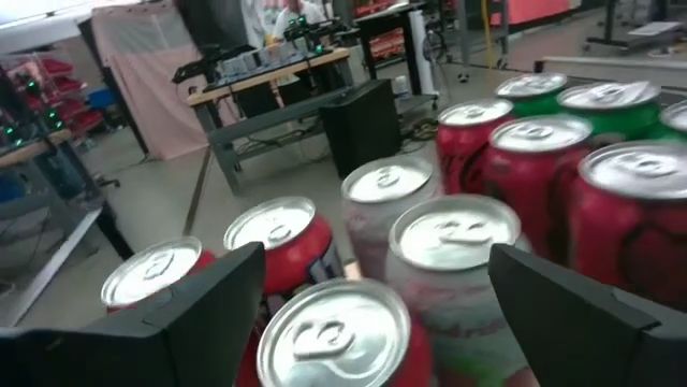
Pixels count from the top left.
### what is distance of the spot at (516, 290) to the camera
[feet]
0.3

### Distance of the spot at (470, 97) from the lens? [feet]
10.8

### distance the spot at (284, 300) and the spot at (60, 62)
[feet]
20.6

### Which is at less depth: the spot at (60, 62) or the spot at (294, 162)?
spot at (294, 162)

